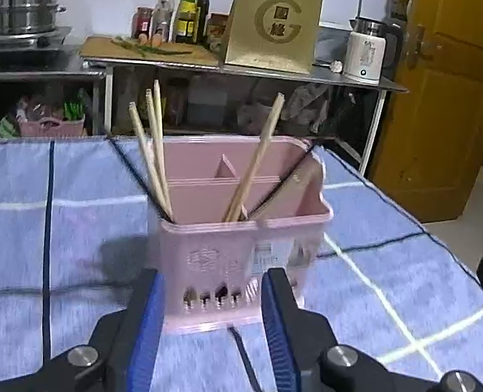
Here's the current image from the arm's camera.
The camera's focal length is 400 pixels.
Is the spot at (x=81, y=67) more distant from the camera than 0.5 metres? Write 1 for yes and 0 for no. 1
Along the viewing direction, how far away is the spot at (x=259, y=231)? Roughly 30.9 centimetres
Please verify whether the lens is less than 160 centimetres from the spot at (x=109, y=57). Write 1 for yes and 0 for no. 1
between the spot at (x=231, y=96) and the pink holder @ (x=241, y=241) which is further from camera The spot at (x=231, y=96)
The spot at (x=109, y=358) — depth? Roughly 7.8 centimetres
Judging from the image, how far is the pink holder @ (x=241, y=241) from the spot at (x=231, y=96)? Roughly 144.9 centimetres
